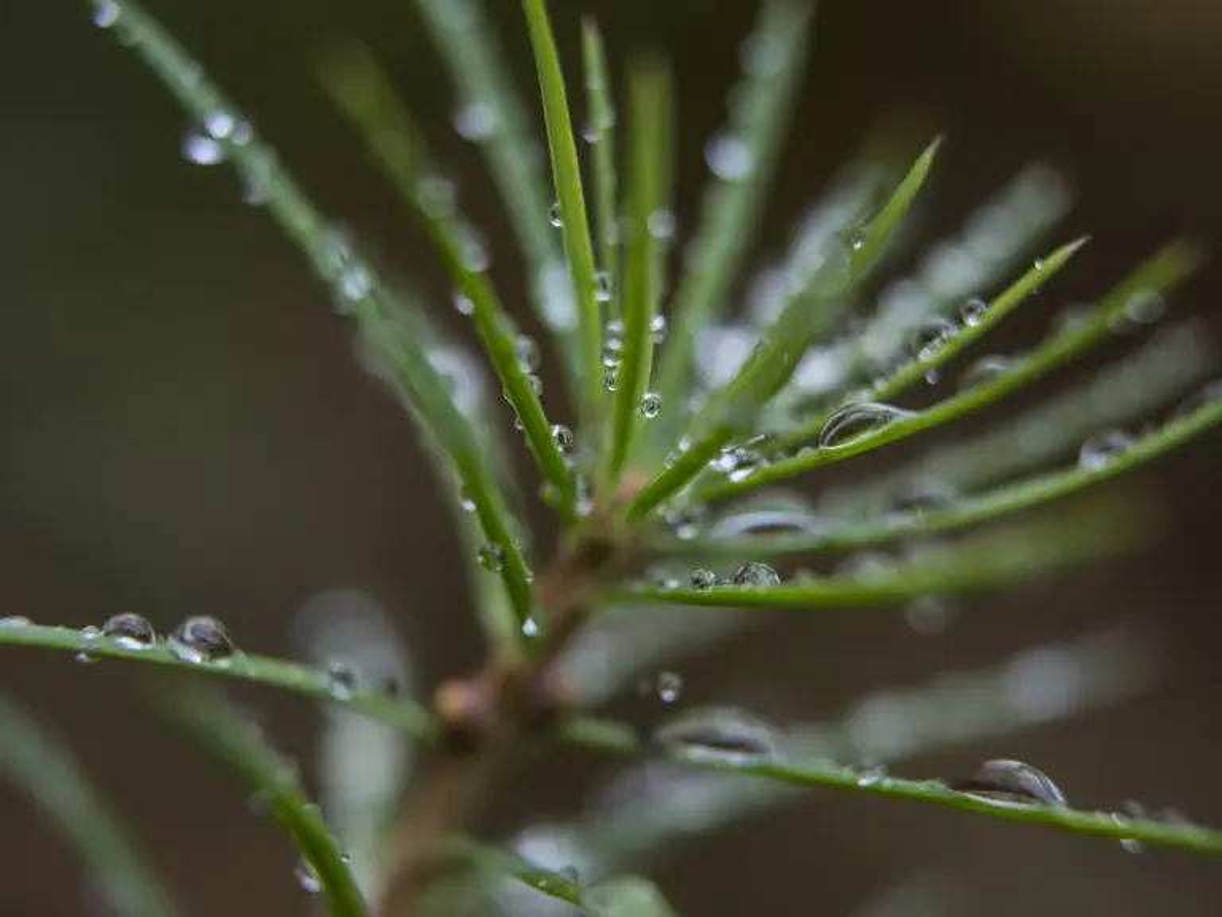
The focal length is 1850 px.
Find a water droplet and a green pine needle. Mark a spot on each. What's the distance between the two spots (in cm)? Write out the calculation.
Water droplet: pixel (718, 736), depth ≈ 7.4 cm
Green pine needle: pixel (987, 390), depth ≈ 6.1 cm
Difference across the image ≈ 1.6 cm
Depth difference = 7.4 − 6.1 = 1.3 cm
Straight-line distance = √(difference across the image² + depth difference²) = √(1.6² + 1.3²) = 2.1 cm
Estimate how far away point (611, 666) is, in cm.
9.4
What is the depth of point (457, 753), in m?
0.075
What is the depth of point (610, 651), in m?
0.095
